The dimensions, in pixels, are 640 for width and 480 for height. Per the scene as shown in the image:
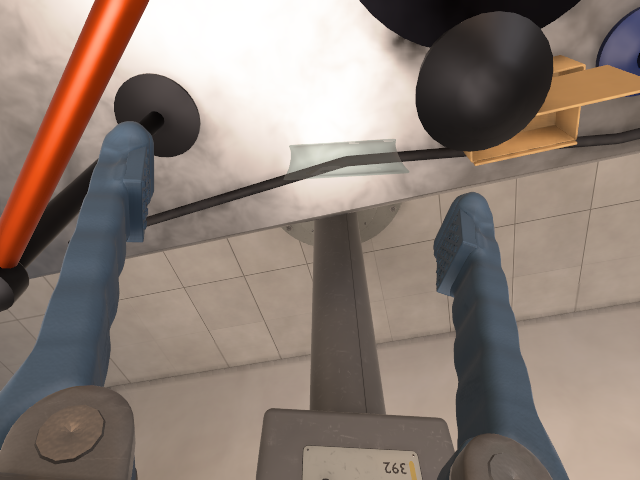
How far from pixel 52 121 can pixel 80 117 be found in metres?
0.014

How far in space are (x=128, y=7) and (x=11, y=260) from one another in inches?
7.56

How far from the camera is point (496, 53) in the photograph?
326 millimetres

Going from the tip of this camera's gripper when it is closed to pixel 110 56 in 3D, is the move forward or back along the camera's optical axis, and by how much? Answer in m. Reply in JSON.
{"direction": "forward", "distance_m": 0.026}

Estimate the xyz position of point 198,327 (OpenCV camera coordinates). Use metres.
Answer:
(-0.616, 0.444, 2.049)

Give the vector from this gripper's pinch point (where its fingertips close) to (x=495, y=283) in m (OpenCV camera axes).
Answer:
(0.063, 0.035, -0.046)

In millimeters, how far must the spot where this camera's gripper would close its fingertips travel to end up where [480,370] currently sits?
102

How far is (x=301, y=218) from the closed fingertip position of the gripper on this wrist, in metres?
0.510

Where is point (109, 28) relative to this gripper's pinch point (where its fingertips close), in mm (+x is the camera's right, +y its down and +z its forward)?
(-94, -79, 16)

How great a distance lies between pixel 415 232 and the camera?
5.642 feet

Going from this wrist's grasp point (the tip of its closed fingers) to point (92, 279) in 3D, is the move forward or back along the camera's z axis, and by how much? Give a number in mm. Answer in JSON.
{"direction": "back", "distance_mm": 81}

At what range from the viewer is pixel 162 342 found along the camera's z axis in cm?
211.3

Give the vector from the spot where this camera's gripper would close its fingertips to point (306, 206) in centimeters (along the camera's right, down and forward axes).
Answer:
(-1.6, -3.4, 49.6)

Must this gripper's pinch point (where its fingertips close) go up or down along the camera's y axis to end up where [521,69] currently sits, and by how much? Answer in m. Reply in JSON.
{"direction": "up", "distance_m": 0.118}

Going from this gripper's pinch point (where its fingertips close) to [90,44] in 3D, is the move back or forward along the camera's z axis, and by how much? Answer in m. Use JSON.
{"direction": "forward", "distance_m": 0.020}

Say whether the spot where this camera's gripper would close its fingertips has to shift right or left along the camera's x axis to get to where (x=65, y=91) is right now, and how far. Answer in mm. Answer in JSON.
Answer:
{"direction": "left", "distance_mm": 125}

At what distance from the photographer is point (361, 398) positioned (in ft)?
2.437

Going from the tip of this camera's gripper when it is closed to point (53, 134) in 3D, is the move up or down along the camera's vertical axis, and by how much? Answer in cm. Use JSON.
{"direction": "up", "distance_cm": 3.6}

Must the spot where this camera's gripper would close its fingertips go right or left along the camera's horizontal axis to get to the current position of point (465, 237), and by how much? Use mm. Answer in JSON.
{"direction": "right", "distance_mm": 59}
